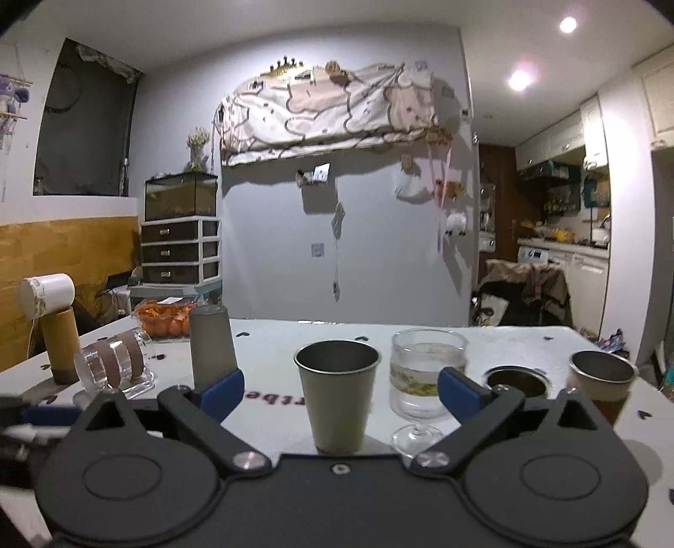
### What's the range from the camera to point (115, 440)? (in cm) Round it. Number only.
5

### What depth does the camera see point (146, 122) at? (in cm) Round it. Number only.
129

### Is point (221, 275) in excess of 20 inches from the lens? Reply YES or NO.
YES

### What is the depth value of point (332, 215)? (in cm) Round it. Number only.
126

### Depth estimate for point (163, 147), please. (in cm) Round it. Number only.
130

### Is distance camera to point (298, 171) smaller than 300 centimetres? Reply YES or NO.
YES

